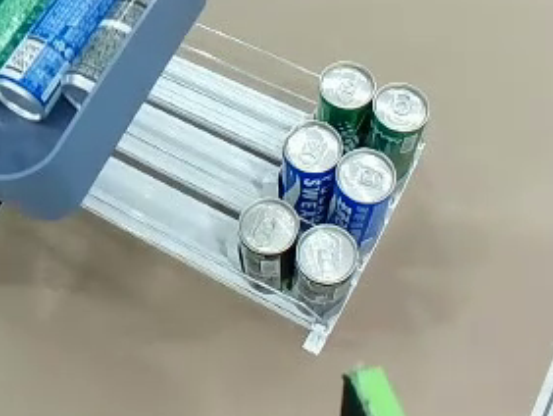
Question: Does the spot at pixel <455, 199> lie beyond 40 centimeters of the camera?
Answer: yes

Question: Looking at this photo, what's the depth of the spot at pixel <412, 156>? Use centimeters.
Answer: 67.3 centimeters from the camera.

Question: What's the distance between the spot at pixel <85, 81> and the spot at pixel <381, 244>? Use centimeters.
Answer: My estimate is 34.7 centimeters.

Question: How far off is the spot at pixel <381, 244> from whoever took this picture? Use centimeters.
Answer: Estimated at 72.7 centimeters.

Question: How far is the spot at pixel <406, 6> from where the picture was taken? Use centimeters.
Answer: It's roughly 85.2 centimeters from the lens.

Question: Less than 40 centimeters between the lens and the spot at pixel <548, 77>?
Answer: no

